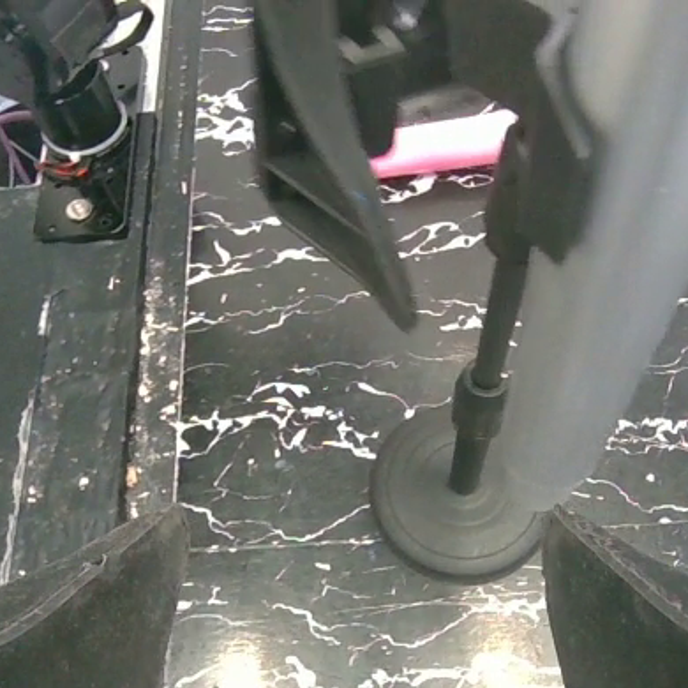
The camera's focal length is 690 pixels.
fingers to the plain pink microphone forward along the tool axis: 39.0 cm
the plain pink microphone side relative to gripper (left/right): right
